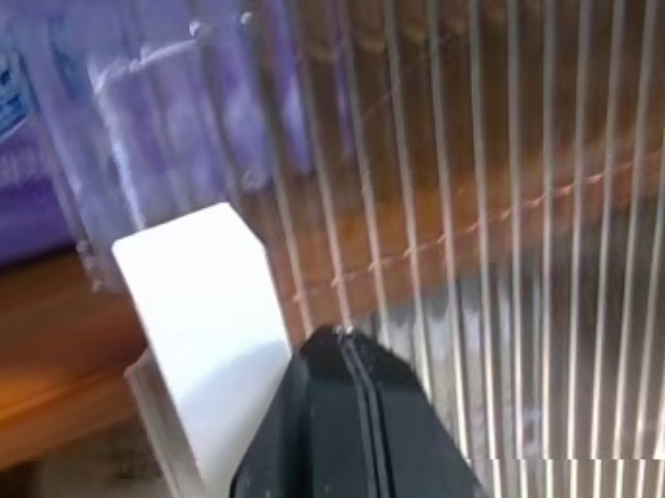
[request] Report the depth value at the surface at (174, 248).
A. 48 mm
B. 171 mm
C. 91 mm
[reply] C
[request] Determine whether the surface at (275, 419) is located at a distance greater than 200 mm from the camera.
A. Yes
B. No
[reply] B
[request] distance from camera to the surface at (354, 388)?
A. 43 mm
B. 22 mm
C. 169 mm
D. 85 mm
[reply] D
[request] Give the depth of the surface at (186, 249) relative to the camera.
A. 91 mm
B. 133 mm
C. 288 mm
D. 196 mm
[reply] A
